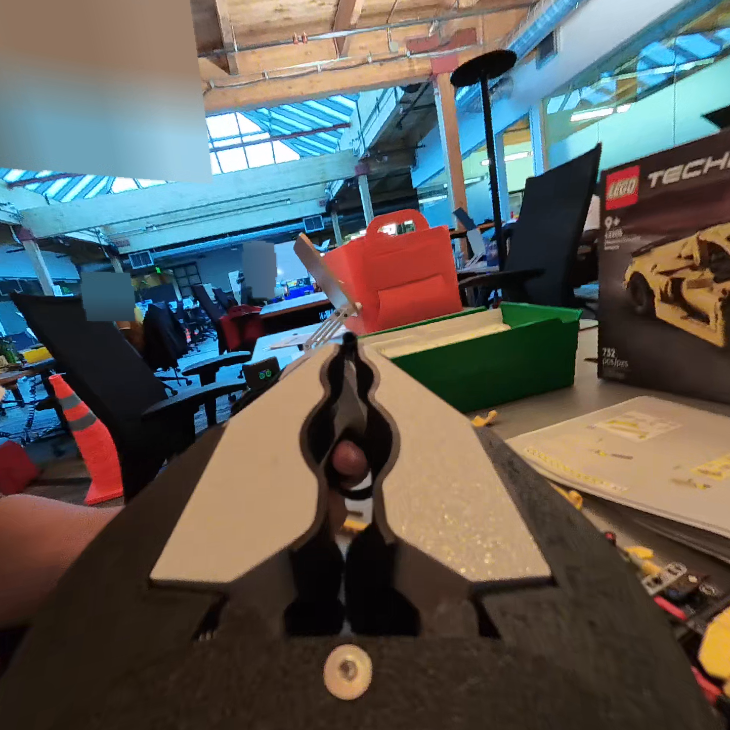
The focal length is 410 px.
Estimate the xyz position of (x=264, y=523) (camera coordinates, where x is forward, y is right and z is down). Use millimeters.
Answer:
(70, -18, 29)

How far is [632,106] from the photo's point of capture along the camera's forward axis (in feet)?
14.698

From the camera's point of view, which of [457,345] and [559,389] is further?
[559,389]

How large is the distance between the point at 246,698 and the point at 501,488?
2.15 inches

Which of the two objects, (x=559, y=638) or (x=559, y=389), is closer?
(x=559, y=638)

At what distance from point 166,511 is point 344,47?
5866 millimetres

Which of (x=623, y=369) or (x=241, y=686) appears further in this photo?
(x=623, y=369)

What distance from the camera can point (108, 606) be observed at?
2.24 inches

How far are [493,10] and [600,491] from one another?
578.5 cm

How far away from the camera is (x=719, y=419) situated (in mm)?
403

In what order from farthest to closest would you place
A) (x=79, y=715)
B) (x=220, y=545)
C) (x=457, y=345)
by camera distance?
(x=457, y=345) > (x=220, y=545) > (x=79, y=715)

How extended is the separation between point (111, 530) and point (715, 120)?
215.2 centimetres

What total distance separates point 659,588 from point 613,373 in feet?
1.288

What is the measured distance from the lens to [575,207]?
1228 mm

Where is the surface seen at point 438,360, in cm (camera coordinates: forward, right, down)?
(51.4, 9.0, -0.2)

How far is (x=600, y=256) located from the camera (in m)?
0.532

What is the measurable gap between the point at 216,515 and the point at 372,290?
101.1 cm

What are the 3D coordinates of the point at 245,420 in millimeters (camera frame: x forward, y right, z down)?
(96, -29, 14)

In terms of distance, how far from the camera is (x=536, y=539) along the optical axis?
0.069 m

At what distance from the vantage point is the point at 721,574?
23.9 centimetres

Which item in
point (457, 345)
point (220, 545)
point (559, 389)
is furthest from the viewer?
point (559, 389)

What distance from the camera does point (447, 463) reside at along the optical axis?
0.085 m

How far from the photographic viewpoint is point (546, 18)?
3.986 metres
